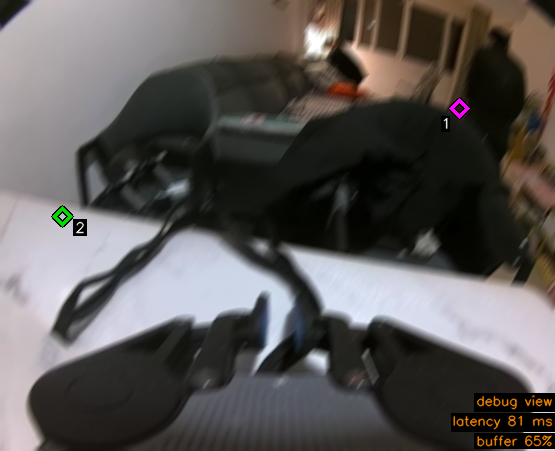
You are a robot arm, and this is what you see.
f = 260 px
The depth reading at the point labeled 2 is 9.1 in.
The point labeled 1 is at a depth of 121.9 in.
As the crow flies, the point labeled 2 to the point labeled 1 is 190.5 in.
